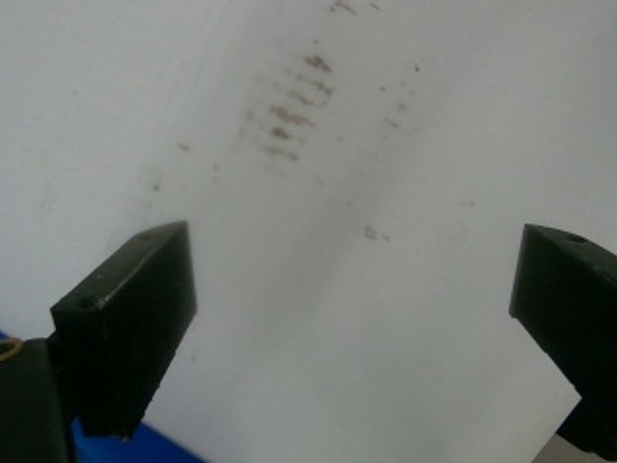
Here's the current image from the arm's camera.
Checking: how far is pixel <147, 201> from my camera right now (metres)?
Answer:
About 0.267 m from the camera.
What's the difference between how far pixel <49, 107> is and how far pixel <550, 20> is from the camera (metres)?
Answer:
0.045 m.
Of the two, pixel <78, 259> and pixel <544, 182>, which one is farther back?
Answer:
It would be pixel <78, 259>.
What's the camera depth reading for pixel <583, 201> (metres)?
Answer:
Its depth is about 0.233 m.
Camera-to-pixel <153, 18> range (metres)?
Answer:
Approximately 0.249 m.
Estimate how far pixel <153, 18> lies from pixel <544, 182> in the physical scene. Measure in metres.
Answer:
The distance is about 0.248 m.
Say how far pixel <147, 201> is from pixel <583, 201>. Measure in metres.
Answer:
approx 0.260 m
